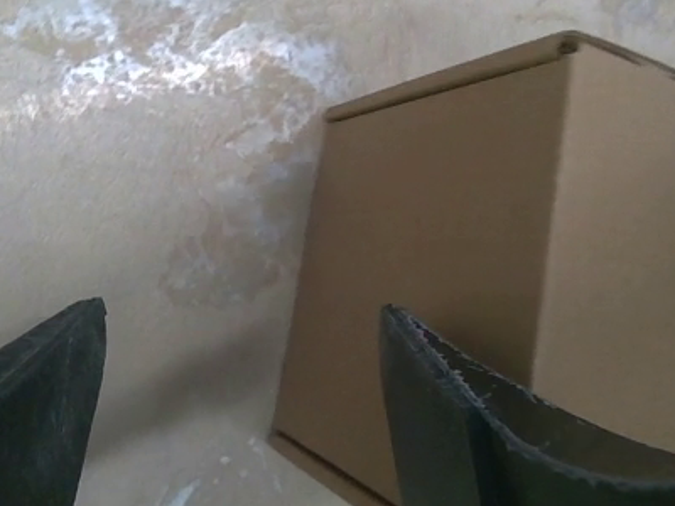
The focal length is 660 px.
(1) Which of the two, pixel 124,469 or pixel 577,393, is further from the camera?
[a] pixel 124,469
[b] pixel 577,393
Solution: [a] pixel 124,469
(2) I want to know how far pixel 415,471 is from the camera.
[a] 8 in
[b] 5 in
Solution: [b] 5 in
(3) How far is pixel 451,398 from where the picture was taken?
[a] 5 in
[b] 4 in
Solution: [b] 4 in
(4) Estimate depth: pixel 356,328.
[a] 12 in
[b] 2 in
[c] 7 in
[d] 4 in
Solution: [c] 7 in
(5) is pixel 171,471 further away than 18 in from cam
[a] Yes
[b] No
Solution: [b] No
